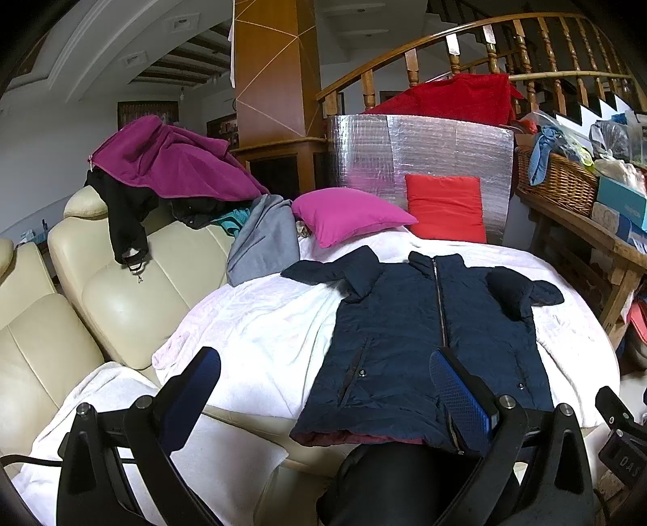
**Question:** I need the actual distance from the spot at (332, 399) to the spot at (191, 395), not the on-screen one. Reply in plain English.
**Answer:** Roughly 303 millimetres in a straight line.

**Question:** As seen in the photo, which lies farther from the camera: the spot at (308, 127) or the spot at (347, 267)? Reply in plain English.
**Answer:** Farther: the spot at (308, 127)

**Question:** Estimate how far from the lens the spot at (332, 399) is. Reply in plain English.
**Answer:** 337 millimetres, roughly.

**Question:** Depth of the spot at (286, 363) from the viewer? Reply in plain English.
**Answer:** About 444 millimetres from the camera.

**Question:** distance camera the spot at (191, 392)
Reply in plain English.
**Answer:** Estimated at 76 millimetres.

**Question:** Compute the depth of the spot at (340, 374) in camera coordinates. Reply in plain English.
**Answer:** The camera is 387 millimetres from the spot at (340, 374).

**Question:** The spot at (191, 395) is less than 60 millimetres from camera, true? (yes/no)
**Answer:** no

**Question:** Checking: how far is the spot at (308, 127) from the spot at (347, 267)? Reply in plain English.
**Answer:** Somewhere around 811 millimetres.

